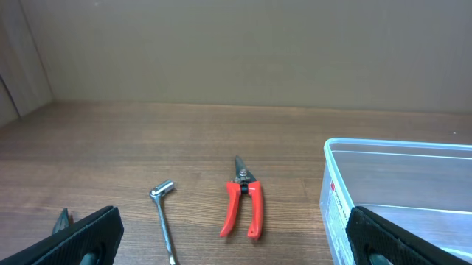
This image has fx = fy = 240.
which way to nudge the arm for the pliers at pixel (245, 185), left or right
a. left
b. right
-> b
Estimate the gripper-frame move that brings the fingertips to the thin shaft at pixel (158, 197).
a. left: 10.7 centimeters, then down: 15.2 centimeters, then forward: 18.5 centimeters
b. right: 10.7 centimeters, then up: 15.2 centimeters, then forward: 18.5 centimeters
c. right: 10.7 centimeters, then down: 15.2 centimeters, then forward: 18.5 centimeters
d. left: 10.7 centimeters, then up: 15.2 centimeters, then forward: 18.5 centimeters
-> a
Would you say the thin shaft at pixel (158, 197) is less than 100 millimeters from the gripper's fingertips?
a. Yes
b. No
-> b
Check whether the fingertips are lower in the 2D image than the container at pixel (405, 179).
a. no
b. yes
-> b
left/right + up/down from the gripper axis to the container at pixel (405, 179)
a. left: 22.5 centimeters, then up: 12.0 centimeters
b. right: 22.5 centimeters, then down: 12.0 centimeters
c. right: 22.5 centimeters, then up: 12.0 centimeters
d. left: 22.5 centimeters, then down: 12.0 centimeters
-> b
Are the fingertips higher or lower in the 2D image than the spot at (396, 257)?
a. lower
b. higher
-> b
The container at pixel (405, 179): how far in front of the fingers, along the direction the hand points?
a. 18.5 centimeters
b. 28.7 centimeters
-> a
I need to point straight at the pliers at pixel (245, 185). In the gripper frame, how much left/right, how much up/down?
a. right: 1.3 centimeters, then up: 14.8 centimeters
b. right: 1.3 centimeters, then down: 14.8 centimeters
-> b
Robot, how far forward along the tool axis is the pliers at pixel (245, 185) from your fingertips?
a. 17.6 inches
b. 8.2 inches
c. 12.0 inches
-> b
